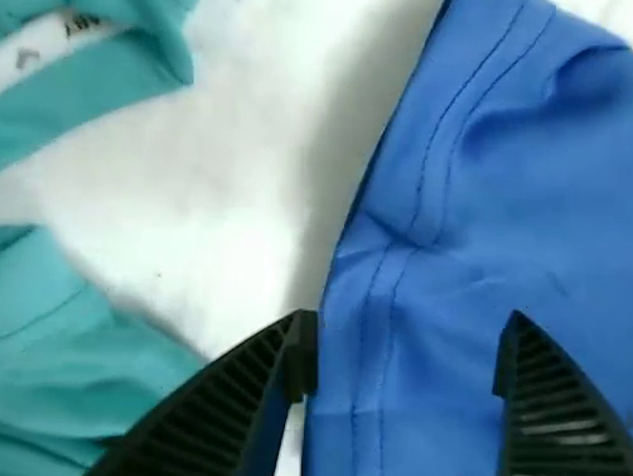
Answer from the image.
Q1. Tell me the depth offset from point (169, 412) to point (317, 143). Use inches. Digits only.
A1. 2.0

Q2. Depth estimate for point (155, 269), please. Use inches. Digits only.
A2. 6.2

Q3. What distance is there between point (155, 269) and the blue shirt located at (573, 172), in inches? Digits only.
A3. 4.4

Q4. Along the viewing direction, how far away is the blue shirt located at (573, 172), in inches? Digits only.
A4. 5.5

